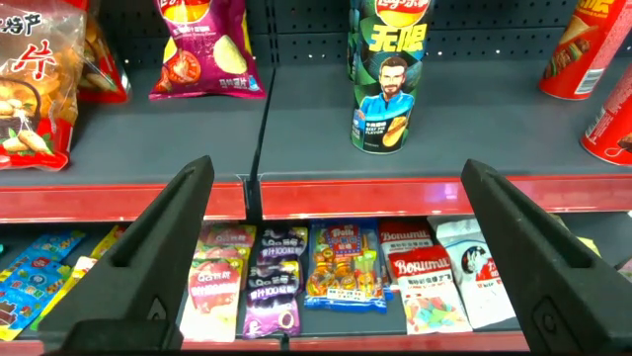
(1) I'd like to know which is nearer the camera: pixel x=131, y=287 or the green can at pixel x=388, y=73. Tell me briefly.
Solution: Pixel x=131, y=287 is nearer.
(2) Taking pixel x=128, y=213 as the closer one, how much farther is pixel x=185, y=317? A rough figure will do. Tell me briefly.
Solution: About 11 in further away.
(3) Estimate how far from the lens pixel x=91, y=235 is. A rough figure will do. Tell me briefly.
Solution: Estimated at 31 in.
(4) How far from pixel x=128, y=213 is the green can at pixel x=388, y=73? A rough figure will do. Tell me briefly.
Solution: It comes to 12 in.
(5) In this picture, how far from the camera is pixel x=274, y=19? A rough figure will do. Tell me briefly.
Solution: I'd estimate 20 in.
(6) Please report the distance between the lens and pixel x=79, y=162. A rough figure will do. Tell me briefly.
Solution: Depth: 14 in.
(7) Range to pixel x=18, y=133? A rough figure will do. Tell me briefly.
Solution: The depth is 14 in.
